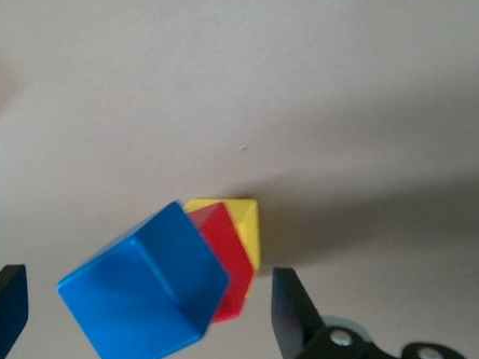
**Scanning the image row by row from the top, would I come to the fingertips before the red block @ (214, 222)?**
No

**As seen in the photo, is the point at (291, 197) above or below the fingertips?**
Above

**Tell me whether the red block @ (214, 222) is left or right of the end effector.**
right

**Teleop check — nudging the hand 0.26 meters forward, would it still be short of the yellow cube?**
No

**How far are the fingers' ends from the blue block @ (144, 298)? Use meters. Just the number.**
0.015

